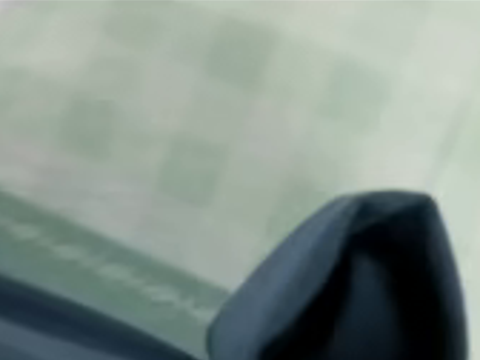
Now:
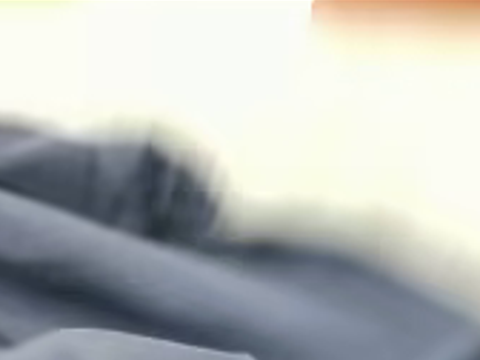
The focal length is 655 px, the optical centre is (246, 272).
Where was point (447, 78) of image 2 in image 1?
out of view
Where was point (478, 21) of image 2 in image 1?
out of view
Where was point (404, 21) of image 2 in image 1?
out of view
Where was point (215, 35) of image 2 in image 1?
out of view
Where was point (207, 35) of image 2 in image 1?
out of view
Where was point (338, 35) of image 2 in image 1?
out of view
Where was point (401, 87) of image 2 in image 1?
out of view
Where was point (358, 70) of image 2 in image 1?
out of view
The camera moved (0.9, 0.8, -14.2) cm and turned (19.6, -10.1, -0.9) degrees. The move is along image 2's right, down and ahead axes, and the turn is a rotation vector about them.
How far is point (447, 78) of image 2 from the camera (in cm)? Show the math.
Match in image 1: out of view, so can't triangulate
Depth by eye ~ 54.7 cm
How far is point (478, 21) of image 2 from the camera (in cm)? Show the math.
Match in image 1: out of view, so can't triangulate
Depth by eye ~ 56.3 cm
